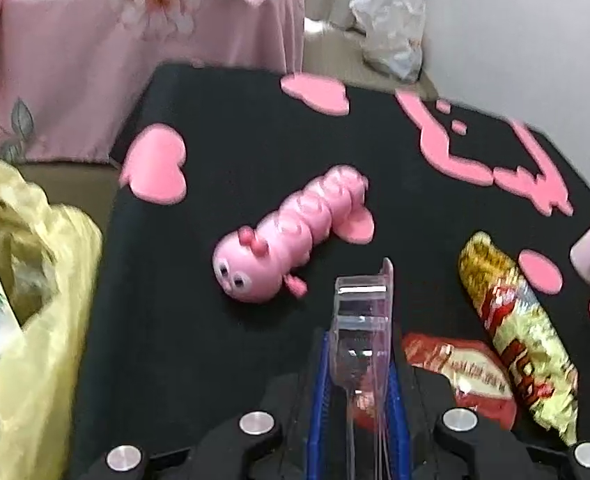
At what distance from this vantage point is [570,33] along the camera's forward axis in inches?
33.94

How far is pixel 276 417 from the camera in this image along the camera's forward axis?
0.08 m

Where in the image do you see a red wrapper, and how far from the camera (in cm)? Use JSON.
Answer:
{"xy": [467, 373], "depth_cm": 20.0}

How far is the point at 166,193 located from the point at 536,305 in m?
0.25

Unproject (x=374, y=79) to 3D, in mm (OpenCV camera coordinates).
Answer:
(331, -696, 1740)

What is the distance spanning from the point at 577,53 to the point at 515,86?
0.960 ft

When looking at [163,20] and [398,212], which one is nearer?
[398,212]

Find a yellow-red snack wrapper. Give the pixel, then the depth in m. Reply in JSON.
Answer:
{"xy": [522, 344], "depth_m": 0.218}

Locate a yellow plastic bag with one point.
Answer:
(8, 464)

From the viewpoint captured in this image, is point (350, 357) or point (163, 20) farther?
point (163, 20)

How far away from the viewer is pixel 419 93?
169.8 centimetres

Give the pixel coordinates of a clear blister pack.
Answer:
(360, 295)

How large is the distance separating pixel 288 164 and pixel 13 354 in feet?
0.78

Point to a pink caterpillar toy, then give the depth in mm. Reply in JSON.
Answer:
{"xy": [292, 228], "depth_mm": 245}

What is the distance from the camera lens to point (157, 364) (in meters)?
0.19

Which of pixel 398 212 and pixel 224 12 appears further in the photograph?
pixel 224 12

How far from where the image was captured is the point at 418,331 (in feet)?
0.80

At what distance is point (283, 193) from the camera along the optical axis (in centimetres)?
30.4

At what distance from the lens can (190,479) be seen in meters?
0.06

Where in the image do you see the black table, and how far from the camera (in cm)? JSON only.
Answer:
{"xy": [230, 127], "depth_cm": 34.9}

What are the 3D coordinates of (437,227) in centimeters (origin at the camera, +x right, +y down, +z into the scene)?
(11.0, -1.0, 31.9)

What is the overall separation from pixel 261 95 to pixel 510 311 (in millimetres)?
299

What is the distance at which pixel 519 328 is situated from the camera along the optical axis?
221mm
